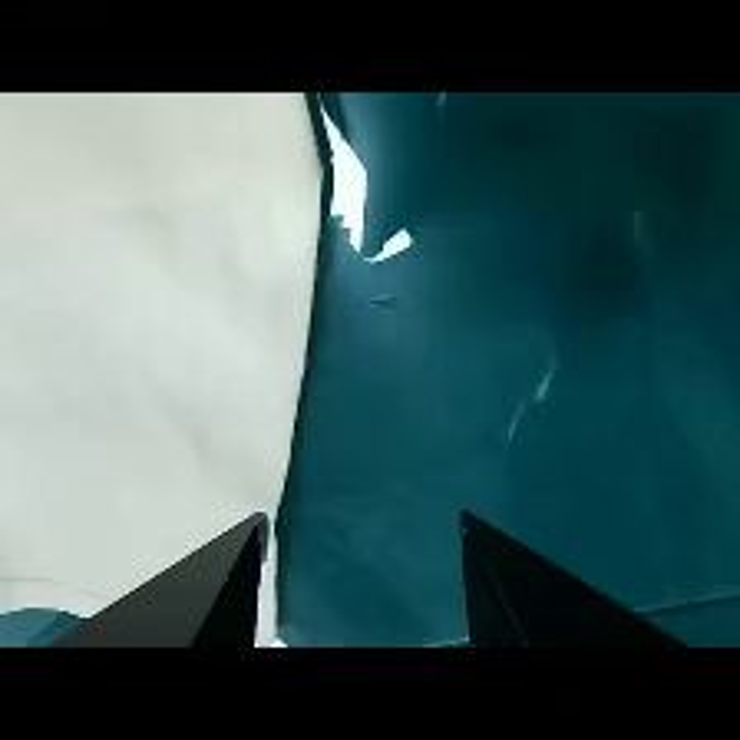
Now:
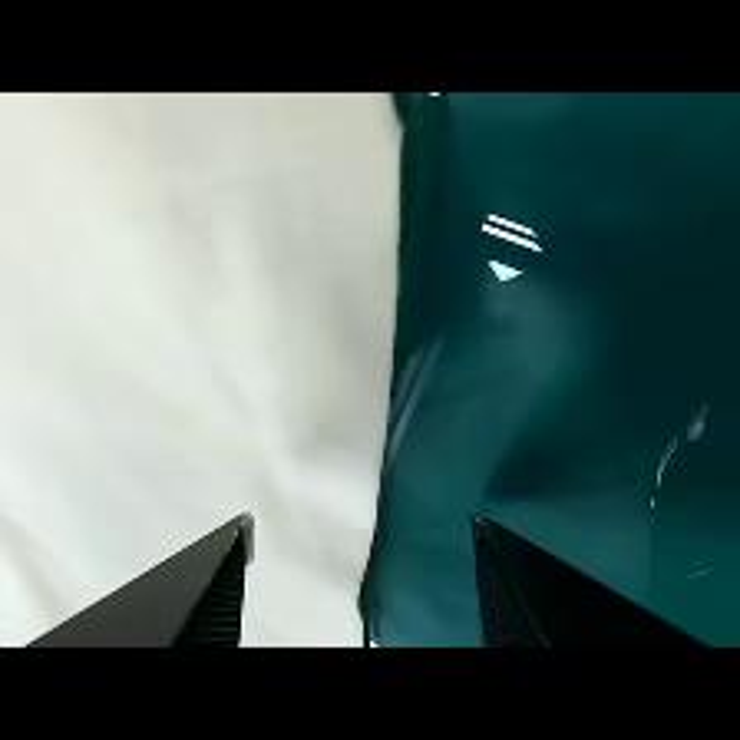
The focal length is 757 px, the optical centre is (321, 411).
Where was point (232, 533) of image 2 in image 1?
on the gripper
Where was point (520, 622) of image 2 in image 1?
on the gripper
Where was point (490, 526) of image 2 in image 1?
on the gripper
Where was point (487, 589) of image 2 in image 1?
on the gripper
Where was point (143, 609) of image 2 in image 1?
on the gripper
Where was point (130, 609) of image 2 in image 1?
on the gripper
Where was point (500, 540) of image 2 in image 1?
on the gripper
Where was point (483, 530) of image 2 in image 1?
on the gripper
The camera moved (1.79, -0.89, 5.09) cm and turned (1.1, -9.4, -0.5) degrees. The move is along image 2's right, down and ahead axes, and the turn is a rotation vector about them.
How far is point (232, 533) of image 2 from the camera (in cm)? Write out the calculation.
In image 1: it moves with the camera, so can't triangulate
Estimated depth ≈ 18.1 cm
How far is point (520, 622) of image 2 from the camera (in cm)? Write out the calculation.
In image 1: it moves with the camera, so can't triangulate
Estimated depth ≈ 15.5 cm
